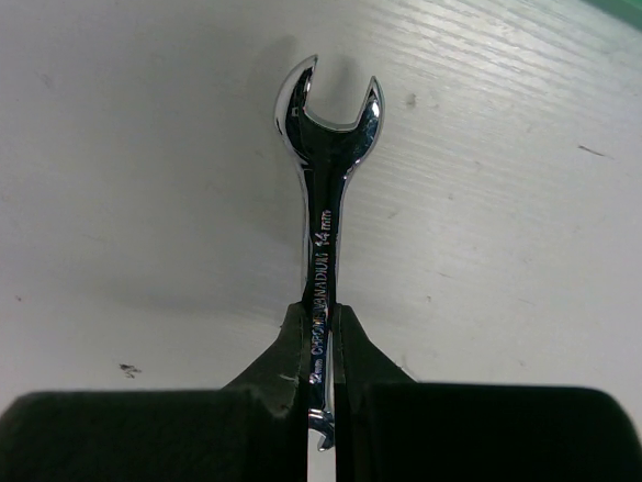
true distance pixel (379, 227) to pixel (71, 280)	0.124 m
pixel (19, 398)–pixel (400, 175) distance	0.212 m
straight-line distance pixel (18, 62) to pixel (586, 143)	0.179 m
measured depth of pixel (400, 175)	0.146 m
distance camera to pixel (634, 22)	0.120 m
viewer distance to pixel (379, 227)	0.156 m
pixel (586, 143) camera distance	0.138 m
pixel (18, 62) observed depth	0.130 m
